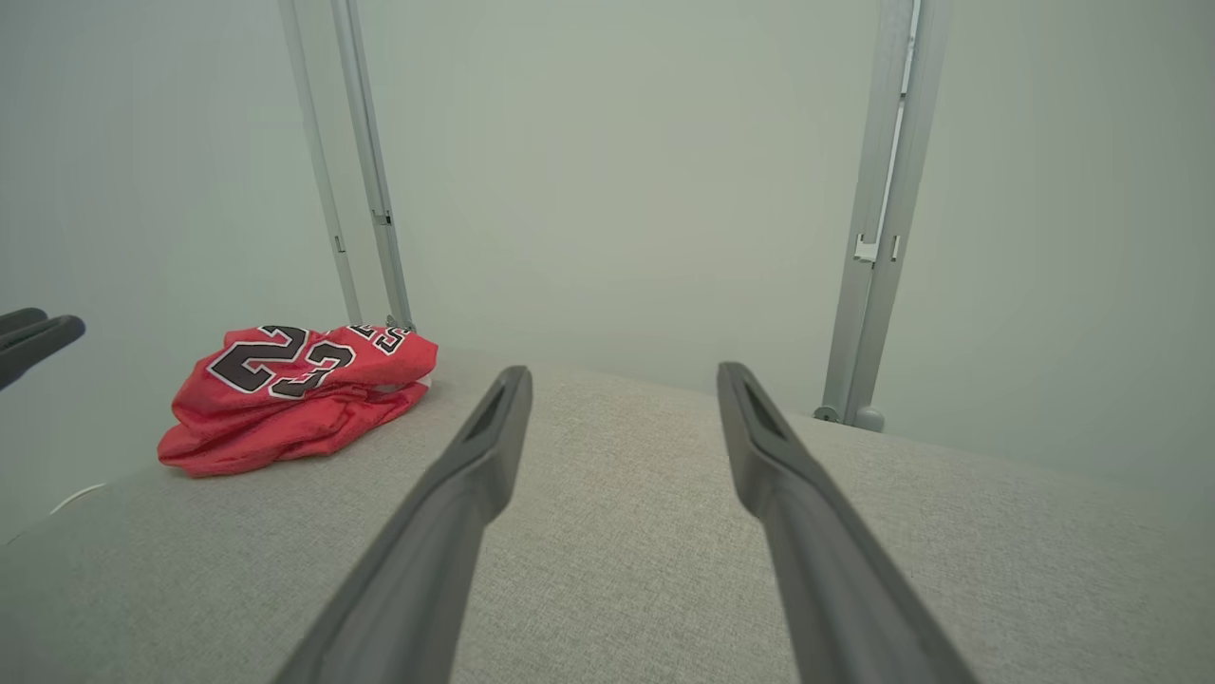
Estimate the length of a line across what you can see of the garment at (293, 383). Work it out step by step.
True span ≈ 12.3 cm
Opposite edges: (282, 326), (308, 455)
Span in pixels = √((308 - 282)² + (455 - 326)²) = 132 px
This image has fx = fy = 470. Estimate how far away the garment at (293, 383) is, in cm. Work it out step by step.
Distance = focal length × true span / span in pixels = 470 × 12.3 / 132 = 43.8 cm
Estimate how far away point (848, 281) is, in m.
0.665
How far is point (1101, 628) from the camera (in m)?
0.235
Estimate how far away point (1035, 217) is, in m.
0.540
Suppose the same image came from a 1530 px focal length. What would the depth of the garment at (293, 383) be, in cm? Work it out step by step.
Distance = focal length × true span / span in pixels = 1530 × 12.3 / 132 = 142.6 cm
